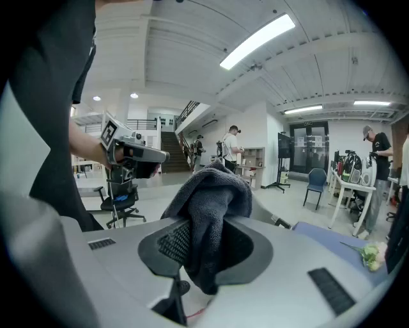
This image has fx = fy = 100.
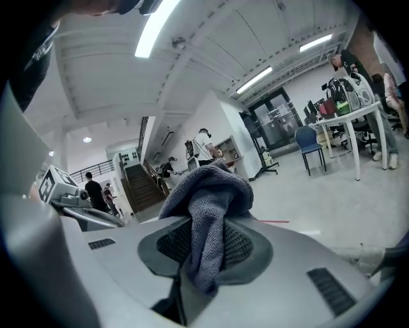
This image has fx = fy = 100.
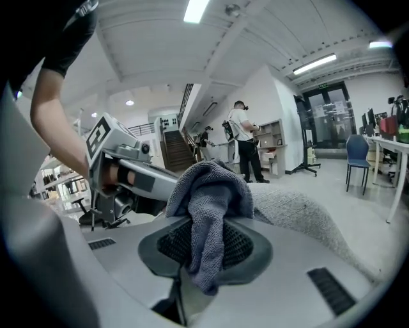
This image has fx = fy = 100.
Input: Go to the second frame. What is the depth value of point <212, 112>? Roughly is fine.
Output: 278 cm
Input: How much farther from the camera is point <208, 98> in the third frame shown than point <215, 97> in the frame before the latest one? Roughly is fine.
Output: 99 cm
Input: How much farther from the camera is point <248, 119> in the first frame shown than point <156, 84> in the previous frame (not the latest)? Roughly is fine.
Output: 162 cm
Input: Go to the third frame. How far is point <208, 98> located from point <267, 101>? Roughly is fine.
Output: 240 cm
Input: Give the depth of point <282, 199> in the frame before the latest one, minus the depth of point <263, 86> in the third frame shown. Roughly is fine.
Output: -78 cm
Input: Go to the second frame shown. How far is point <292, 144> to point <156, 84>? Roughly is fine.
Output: 541 cm
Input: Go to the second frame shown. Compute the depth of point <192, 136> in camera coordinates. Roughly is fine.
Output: 370 cm
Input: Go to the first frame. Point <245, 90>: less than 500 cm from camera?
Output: yes
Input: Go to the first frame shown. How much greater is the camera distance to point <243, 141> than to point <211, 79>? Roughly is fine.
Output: 154 cm
